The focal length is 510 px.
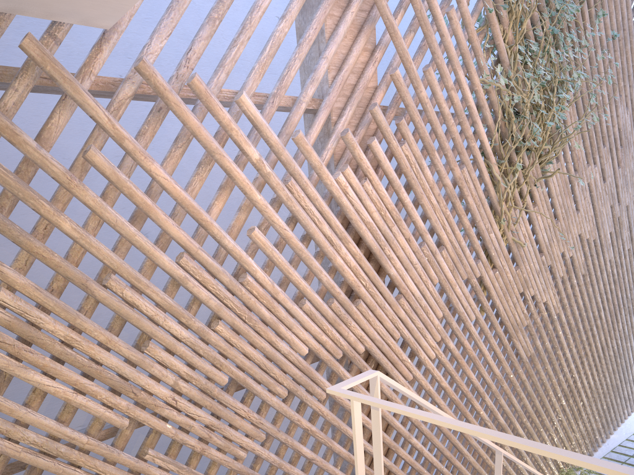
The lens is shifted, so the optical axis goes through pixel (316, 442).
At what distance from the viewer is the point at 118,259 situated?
1159 mm

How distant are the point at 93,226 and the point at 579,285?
10.4ft

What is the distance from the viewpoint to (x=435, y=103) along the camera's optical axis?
193cm

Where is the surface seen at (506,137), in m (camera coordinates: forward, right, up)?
(2.26, 0.84, 1.35)

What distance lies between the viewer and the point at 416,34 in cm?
355

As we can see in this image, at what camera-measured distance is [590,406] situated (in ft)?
13.7

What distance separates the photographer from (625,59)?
3011 millimetres

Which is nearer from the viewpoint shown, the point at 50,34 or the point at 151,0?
the point at 50,34

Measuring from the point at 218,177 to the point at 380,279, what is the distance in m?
1.63

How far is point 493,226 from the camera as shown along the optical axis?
7.70ft

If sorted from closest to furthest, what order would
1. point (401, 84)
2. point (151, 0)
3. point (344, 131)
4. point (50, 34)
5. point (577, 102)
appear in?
point (50, 34), point (344, 131), point (401, 84), point (151, 0), point (577, 102)

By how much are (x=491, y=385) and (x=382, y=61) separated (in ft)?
7.97

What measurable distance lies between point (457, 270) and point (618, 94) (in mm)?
1986

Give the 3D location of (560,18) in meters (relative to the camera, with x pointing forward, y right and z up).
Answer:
(2.37, 1.13, 1.97)

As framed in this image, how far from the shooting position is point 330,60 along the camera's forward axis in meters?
1.54

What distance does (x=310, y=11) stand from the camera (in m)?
1.55

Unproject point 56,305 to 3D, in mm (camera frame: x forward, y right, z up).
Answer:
(1082, -554, 291)

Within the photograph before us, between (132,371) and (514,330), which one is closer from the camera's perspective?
(132,371)

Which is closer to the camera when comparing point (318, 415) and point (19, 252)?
point (19, 252)

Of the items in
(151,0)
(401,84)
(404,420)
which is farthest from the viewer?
(151,0)

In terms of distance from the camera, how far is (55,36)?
40.4 inches

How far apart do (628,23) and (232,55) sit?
300 cm

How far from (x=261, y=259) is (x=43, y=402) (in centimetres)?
155
